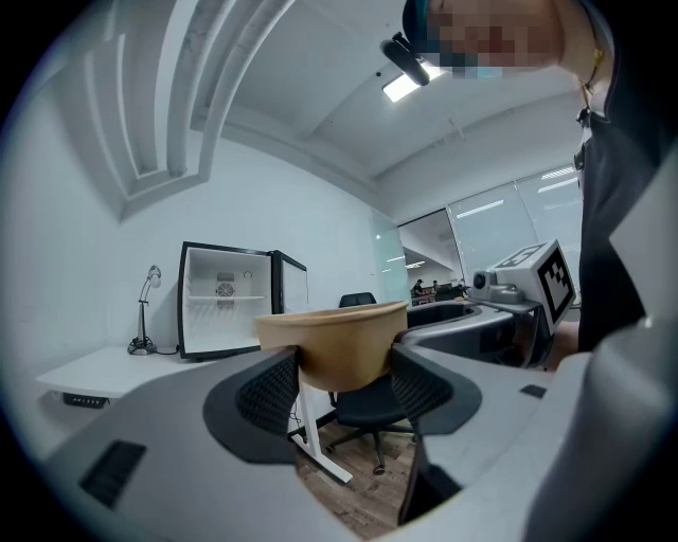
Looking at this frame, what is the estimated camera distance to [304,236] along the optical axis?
1.39m

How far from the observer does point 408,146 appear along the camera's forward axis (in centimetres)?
218.1

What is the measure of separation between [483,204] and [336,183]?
218.7cm

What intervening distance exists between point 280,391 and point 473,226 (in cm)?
282.6

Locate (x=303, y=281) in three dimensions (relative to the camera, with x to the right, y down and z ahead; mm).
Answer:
(-257, 72, 1058)

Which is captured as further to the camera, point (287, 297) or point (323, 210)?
point (323, 210)

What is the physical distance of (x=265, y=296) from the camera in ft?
2.45

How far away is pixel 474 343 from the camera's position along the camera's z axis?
86 millimetres

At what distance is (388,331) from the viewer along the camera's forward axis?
0.09 metres

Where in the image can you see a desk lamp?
[143,312]

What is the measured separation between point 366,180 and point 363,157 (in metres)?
0.42

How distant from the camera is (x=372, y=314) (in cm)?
8.4

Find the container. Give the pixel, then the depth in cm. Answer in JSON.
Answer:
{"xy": [333, 342], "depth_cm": 7.9}

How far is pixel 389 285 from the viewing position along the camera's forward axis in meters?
2.24

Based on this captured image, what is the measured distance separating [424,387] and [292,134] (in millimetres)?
2509

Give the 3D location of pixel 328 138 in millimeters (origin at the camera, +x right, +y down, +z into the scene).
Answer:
(-190, -1998, 1992)

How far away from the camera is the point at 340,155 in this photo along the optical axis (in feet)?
7.46

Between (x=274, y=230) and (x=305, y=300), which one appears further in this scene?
(x=274, y=230)

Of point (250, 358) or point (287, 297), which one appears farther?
point (287, 297)

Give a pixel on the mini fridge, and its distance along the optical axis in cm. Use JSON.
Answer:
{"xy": [229, 301], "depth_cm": 75.2}
